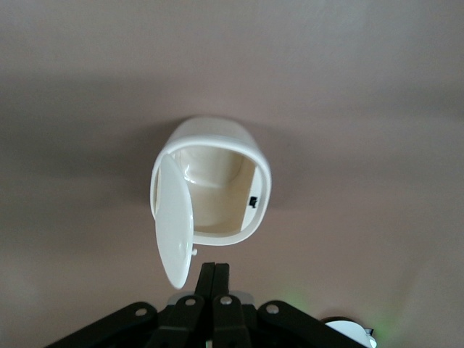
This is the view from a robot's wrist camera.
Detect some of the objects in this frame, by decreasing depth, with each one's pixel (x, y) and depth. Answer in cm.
1. white plastic container: [211, 182], 43.8 cm
2. white round object: [173, 214], 26.8 cm

